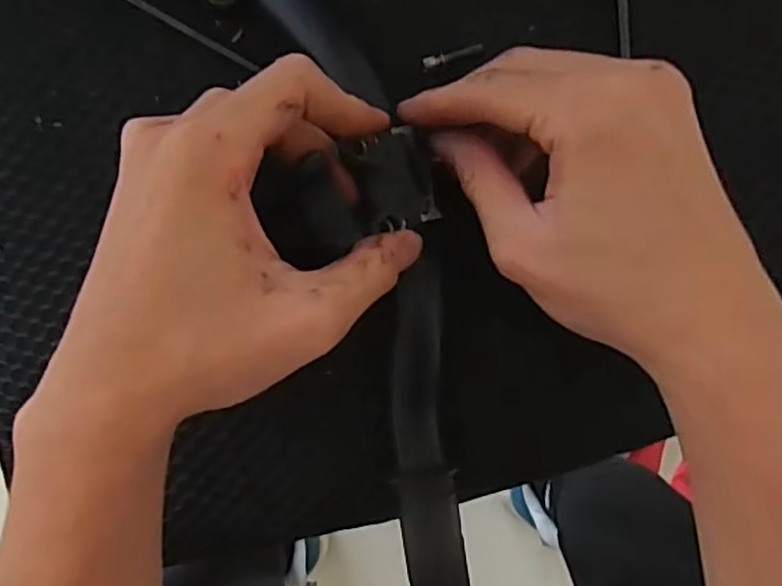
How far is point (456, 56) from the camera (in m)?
0.29
